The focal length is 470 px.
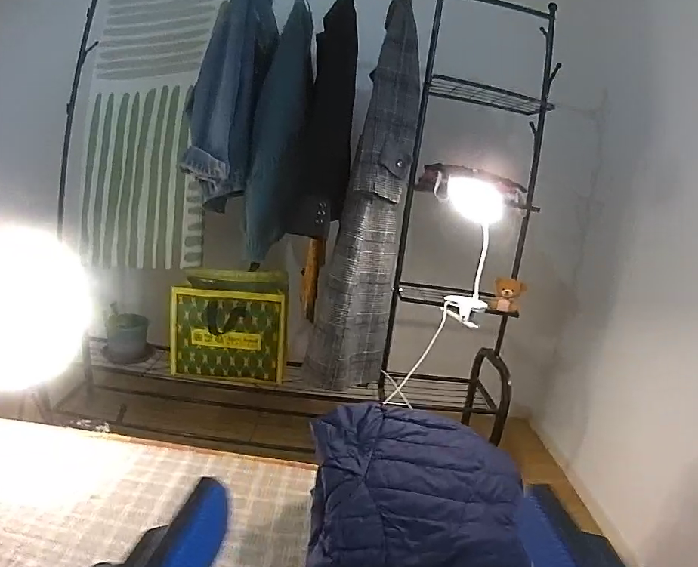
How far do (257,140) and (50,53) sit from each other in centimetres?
91.1

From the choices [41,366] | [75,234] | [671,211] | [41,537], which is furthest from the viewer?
[75,234]

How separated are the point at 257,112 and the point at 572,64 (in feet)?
4.106

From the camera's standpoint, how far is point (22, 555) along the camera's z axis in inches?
18.03

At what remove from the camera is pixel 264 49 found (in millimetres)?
1095

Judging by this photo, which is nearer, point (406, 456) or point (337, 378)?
point (406, 456)

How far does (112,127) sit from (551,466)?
6.129 ft

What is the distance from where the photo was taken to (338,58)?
103.5cm

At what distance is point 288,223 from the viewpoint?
107.4 centimetres

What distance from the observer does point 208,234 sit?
4.506ft

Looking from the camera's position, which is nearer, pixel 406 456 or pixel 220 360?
pixel 406 456

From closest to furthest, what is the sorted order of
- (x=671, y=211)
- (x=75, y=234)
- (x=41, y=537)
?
(x=41, y=537) < (x=671, y=211) < (x=75, y=234)

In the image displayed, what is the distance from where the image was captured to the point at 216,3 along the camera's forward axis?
1163 millimetres

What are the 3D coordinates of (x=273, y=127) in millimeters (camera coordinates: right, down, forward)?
(-175, -368, 1045)

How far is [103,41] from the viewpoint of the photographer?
118.8cm

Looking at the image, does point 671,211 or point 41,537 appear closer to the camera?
point 41,537

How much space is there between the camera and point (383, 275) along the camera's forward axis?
1206 millimetres

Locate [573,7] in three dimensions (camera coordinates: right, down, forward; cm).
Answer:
(85.9, -114.2, 146.9)

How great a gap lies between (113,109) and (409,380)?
128.9 centimetres

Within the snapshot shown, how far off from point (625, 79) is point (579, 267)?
757 millimetres

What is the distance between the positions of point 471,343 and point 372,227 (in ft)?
2.790

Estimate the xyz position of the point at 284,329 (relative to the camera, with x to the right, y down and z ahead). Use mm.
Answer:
(-181, 127, 1296)

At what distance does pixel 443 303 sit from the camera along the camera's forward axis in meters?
1.252
